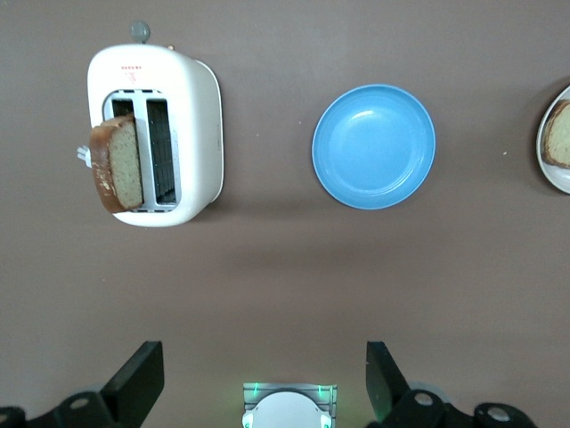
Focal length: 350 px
Could the fingertips reach the toaster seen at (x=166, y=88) only by traveling more than 68 cm in a straight line? Write 1 for yes and 0 for no.

0

Does a forward translation of 10 cm carry the gripper's fingertips past the point level with the slice? Write 1 for yes and 0 for no.

0

Is a rightward move of the slice required to bring it in line with the stationary gripper? Write 1 for yes and 0 for no.

1

Answer down or up: on screen, which way is the slice from the toaster?

Down.

